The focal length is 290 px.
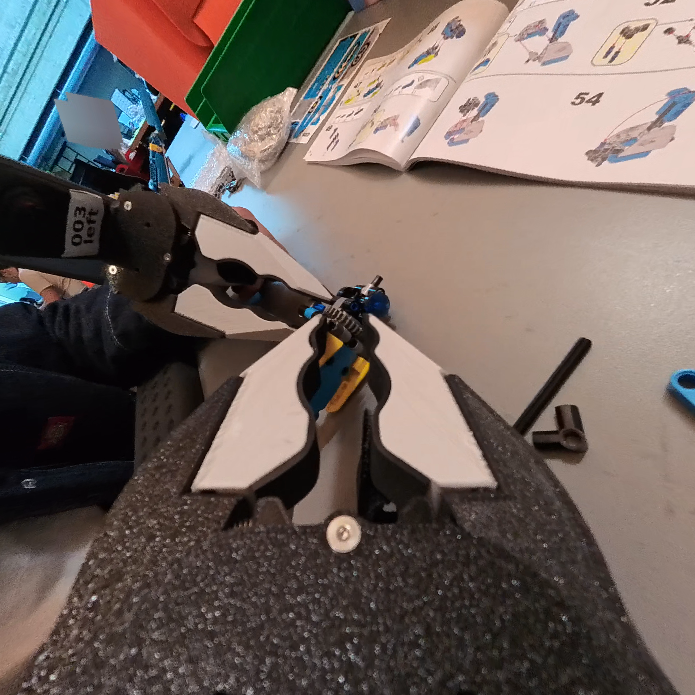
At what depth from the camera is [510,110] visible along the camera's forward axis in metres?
0.167

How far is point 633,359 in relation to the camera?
0.342 ft

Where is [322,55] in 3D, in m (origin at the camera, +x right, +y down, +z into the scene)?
(-0.040, -0.459, 0.458)

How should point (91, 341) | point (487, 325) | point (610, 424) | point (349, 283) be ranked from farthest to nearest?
point (91, 341), point (349, 283), point (487, 325), point (610, 424)

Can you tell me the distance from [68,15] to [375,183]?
6.678 metres

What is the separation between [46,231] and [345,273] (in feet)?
0.567

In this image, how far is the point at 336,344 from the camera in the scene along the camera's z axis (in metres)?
0.154

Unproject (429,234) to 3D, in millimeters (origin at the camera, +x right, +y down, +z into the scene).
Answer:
(52, -73, 186)

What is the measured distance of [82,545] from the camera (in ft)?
0.944

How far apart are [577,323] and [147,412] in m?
0.378

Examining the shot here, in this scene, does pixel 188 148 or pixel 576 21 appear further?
pixel 188 148

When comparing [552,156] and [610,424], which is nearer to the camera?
[610,424]

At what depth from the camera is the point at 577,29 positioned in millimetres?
158

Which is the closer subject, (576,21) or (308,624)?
(308,624)

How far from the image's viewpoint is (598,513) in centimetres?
9.6

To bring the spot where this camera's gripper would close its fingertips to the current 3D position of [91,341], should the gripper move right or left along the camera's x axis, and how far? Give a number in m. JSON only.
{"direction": "left", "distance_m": 0.299}

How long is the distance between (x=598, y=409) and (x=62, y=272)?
4.580 ft

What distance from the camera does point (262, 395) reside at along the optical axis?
0.285 feet

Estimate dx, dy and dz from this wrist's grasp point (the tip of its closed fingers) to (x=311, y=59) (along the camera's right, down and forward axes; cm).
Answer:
(-5.5, -43.6, 30.5)

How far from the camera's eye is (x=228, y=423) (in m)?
0.078

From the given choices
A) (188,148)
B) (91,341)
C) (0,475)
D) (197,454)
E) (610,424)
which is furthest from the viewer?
(188,148)

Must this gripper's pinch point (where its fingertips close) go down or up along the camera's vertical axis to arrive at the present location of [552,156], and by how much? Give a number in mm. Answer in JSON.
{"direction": "up", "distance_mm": 81}

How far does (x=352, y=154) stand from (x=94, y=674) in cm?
30.8

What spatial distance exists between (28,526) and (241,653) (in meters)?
0.391

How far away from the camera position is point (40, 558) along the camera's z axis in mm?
260

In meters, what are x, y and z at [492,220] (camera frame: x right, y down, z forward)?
(0.080, -0.070, 0.161)

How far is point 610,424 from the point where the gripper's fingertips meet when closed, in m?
0.114
